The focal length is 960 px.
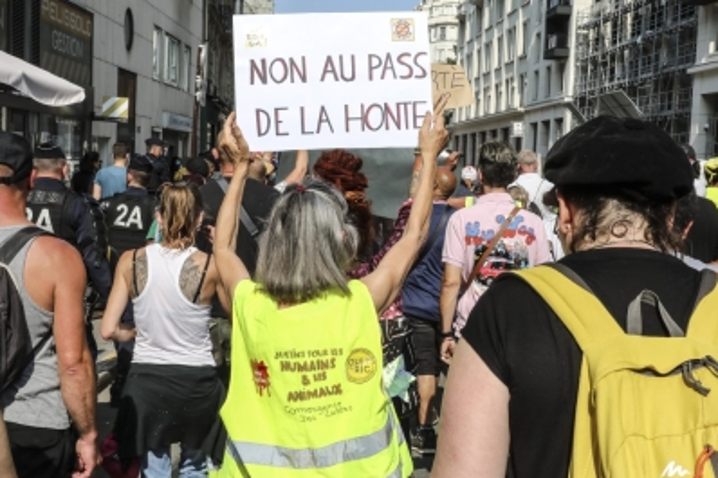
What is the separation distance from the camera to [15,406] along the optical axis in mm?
3436

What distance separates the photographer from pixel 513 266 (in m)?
5.93

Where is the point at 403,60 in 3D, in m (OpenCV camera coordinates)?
(0.20, -0.81, 4.36)

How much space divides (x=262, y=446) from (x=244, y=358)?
0.28 m

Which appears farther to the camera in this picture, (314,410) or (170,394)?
(170,394)

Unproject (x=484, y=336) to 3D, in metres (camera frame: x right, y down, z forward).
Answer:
(0.23, 0.18, 1.78)

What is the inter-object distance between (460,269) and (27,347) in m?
3.25

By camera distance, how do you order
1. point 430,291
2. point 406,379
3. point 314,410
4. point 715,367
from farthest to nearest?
point 430,291
point 406,379
point 314,410
point 715,367

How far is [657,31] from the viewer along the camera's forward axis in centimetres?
4269

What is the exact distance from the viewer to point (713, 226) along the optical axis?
5370 millimetres

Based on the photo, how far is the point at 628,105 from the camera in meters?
32.1

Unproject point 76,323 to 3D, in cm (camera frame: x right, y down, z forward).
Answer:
(-100, 30, 345)

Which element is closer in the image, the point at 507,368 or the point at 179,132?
the point at 507,368

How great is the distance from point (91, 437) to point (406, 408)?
281 cm

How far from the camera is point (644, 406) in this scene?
5.18 ft

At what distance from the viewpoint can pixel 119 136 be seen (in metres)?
22.2

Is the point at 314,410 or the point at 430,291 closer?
the point at 314,410

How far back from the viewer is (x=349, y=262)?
3185 mm

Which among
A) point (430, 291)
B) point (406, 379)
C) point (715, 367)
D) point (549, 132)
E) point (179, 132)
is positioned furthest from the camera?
point (549, 132)

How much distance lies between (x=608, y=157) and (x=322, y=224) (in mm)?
1377

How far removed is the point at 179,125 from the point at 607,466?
2805 cm

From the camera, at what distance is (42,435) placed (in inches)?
137

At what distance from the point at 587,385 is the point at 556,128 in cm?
5999
